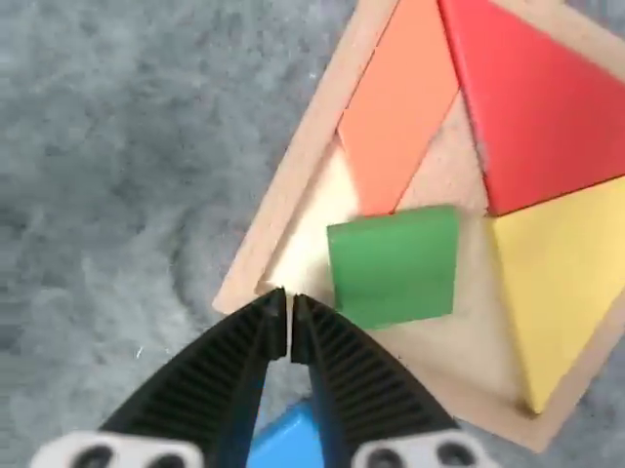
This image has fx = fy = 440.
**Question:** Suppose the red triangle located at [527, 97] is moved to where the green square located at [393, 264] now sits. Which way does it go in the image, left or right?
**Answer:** Left.

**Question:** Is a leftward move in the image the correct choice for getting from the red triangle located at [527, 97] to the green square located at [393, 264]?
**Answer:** Yes.

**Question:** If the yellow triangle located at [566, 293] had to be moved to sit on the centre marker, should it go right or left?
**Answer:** Left.

